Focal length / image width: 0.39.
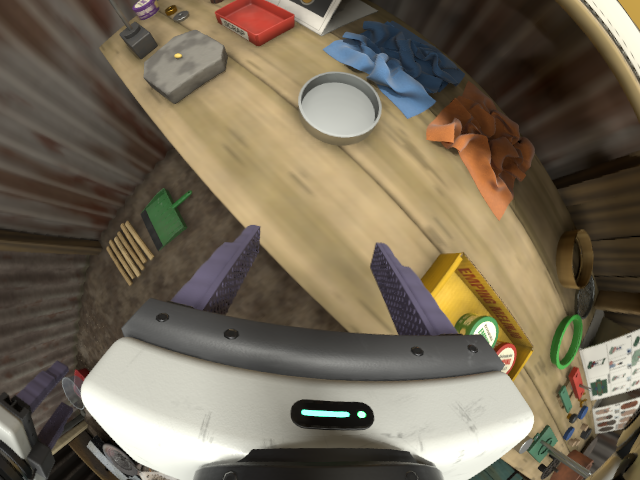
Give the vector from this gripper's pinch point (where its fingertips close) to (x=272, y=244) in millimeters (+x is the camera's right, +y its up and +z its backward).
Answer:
(-66, 0, -147)

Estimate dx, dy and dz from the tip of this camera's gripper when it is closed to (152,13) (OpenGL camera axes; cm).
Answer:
(-45.0, 61.8, -15.2)

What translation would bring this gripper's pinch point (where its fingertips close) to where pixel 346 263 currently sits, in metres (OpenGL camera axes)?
(0.041, -0.028, -0.153)

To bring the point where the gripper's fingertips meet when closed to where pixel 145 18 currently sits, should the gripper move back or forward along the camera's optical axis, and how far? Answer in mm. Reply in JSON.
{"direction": "forward", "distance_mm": 153}

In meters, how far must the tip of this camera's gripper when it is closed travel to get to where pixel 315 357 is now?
0.15

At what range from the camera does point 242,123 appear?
36.5cm

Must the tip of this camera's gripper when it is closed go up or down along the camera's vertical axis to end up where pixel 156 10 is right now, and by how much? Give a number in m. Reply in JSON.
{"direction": "up", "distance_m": 0.631}

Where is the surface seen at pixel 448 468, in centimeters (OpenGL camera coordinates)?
(3.3, -5.8, -3.8)

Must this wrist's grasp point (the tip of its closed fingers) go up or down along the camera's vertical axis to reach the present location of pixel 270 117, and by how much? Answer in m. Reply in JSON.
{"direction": "up", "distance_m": 0.206}

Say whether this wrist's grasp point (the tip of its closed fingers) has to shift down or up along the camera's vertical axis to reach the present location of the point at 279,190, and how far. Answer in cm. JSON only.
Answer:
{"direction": "up", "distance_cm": 7.9}

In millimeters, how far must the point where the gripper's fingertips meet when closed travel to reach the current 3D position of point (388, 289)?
73

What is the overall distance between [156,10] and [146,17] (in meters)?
0.03

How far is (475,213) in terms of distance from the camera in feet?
1.26

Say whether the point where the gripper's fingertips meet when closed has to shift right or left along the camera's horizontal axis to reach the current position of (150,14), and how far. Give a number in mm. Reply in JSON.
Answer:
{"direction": "left", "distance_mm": 455}

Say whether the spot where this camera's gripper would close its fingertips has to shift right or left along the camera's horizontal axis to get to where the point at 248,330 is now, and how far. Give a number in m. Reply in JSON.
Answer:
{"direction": "left", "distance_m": 0.019}

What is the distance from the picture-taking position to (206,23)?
0.38 metres

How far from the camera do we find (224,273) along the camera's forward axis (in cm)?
12.1

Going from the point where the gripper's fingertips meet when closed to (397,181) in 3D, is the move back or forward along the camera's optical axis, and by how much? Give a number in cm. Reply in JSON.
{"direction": "forward", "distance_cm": 16.8}
